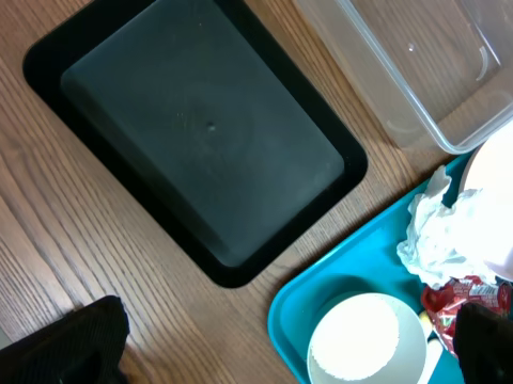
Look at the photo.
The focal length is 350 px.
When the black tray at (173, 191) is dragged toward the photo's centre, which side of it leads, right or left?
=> right
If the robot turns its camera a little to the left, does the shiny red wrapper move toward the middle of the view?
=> no
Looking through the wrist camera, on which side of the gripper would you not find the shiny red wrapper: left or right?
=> left
